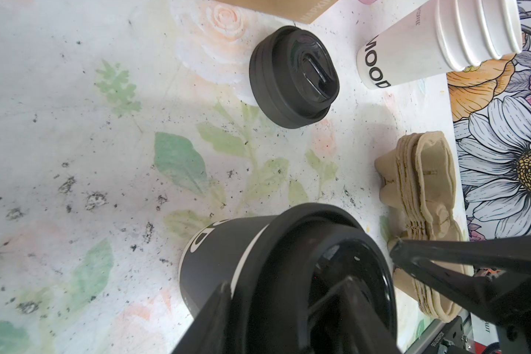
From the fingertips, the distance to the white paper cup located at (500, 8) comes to 29.2 cm.
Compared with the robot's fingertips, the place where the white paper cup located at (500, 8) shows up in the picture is higher.
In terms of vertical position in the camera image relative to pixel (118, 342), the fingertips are further up.
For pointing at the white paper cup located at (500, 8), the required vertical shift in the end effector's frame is up.
